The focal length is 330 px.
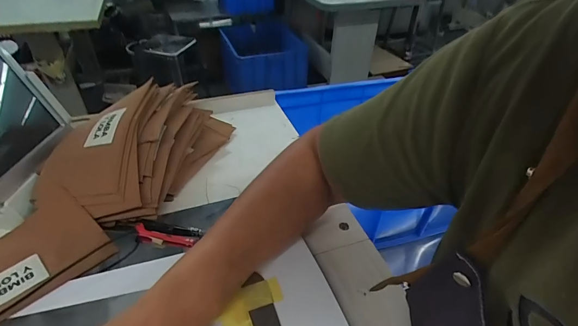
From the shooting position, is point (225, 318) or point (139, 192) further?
point (139, 192)

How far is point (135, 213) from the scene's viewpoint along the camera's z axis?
37.5 centimetres

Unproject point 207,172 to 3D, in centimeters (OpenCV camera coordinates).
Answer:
(-11.8, 1.4, 47.7)

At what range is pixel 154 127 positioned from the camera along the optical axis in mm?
422

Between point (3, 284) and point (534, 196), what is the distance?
440 mm

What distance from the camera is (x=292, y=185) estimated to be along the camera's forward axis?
33.2cm

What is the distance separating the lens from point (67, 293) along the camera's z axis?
31.1 centimetres

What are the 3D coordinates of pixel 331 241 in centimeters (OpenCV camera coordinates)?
(5.0, 9.3, 39.1)

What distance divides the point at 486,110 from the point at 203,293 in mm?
244

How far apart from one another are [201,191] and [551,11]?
1.310 ft

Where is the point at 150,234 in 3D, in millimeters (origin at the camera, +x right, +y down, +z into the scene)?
(-151, 78, 359)

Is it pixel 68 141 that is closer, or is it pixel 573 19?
pixel 573 19

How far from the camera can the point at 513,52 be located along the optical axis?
196 millimetres

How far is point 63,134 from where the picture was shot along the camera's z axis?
1.484 ft

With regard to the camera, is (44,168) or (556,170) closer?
(556,170)

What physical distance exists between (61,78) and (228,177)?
1.672 meters

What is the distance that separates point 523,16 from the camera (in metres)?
0.198

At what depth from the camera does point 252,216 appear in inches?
12.25

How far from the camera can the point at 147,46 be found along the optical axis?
6.655 ft

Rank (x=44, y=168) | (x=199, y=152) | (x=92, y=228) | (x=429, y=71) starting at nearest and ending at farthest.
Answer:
(x=429, y=71) < (x=92, y=228) < (x=44, y=168) < (x=199, y=152)

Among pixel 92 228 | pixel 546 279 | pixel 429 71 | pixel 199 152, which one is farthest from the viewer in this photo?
pixel 199 152

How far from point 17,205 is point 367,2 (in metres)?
1.988

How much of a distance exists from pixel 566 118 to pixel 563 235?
0.198 ft
